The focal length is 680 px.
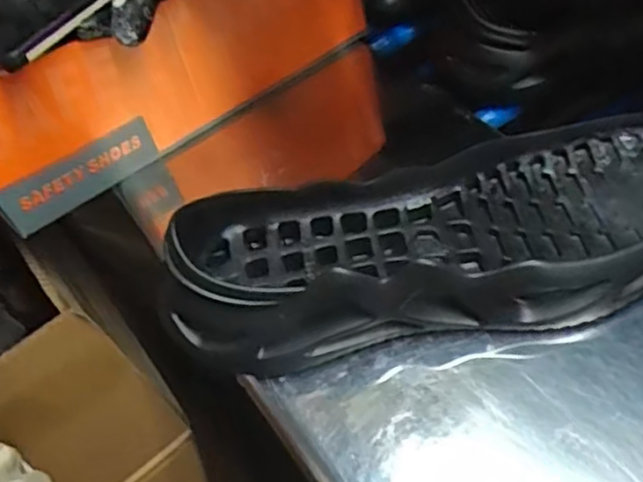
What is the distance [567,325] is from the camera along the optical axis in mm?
350

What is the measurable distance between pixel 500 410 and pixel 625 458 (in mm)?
60

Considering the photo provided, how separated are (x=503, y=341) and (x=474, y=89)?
0.821 feet

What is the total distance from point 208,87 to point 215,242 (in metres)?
0.142

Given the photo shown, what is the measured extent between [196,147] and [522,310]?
0.292m

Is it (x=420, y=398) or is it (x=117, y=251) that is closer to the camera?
(x=420, y=398)

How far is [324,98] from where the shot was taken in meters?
0.580

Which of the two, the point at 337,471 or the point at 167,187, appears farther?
the point at 167,187

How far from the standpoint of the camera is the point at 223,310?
0.346 m

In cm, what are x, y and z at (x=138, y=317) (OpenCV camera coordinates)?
(-22.8, 9.5, 86.9)

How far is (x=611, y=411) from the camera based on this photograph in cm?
31.6

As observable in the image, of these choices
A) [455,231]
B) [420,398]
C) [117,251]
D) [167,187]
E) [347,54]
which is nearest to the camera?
[420,398]

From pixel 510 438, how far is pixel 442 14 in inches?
15.43

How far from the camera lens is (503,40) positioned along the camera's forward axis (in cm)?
51.6

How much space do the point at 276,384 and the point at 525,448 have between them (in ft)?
0.430

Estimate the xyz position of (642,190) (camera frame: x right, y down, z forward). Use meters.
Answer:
(0.184, -0.029, 0.382)

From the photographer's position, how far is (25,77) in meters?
0.420

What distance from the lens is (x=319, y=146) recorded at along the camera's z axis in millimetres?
591

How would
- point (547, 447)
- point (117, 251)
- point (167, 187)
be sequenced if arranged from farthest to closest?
1. point (117, 251)
2. point (167, 187)
3. point (547, 447)

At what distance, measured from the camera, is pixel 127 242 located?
0.800 meters

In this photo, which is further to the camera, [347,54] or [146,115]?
[347,54]

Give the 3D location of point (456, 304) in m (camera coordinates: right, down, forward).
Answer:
(0.070, 0.033, 0.351)

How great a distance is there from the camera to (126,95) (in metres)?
0.469
